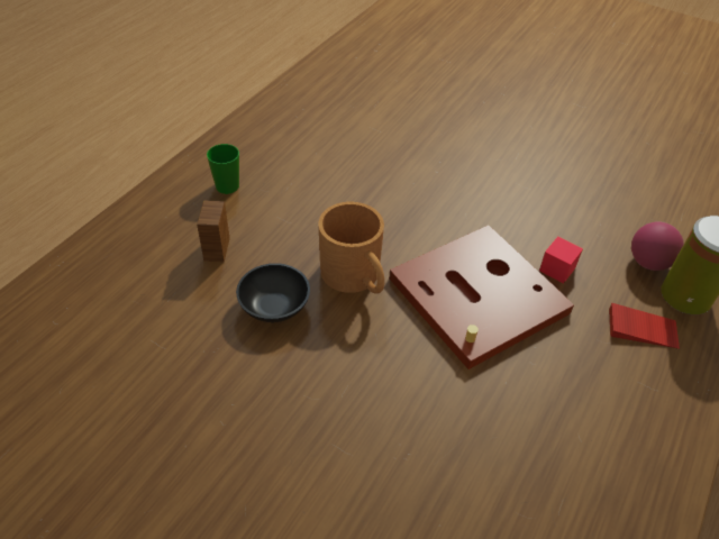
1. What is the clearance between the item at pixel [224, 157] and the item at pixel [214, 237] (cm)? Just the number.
9
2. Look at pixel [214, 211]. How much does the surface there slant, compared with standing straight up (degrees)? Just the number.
90
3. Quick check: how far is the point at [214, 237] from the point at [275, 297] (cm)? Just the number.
11
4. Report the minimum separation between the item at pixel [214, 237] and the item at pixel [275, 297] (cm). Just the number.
6
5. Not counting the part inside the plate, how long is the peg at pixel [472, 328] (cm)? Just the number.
2
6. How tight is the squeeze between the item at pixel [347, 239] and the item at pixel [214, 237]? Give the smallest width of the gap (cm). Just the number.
13
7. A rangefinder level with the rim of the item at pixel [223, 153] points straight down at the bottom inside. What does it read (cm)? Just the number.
6
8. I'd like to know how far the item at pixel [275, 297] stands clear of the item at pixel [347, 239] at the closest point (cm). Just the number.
3
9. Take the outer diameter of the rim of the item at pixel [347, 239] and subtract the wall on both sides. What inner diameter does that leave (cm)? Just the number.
7
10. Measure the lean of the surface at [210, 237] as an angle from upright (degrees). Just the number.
0
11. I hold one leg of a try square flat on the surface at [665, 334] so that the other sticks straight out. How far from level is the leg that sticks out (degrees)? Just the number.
82
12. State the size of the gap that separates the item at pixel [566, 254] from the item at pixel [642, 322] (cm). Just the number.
7
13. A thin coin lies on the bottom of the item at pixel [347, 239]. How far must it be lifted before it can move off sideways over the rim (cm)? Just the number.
8
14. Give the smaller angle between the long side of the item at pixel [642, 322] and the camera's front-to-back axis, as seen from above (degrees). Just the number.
80
